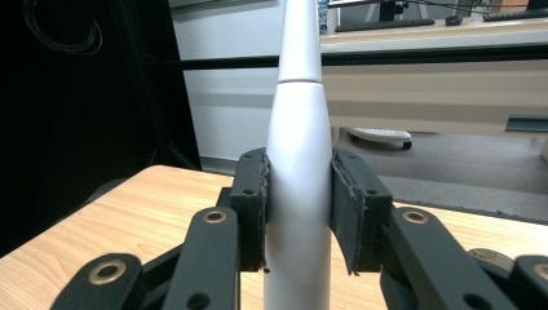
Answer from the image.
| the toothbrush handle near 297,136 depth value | 96 millimeters |
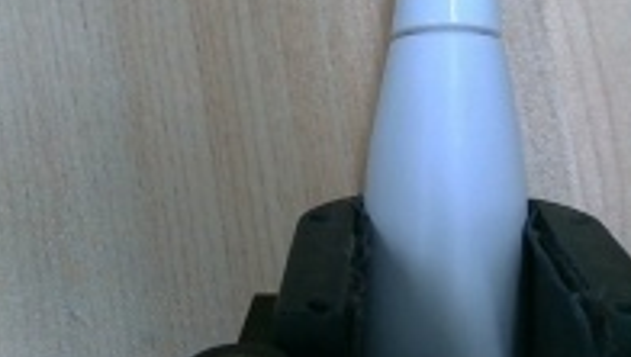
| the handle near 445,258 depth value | 88 millimeters |
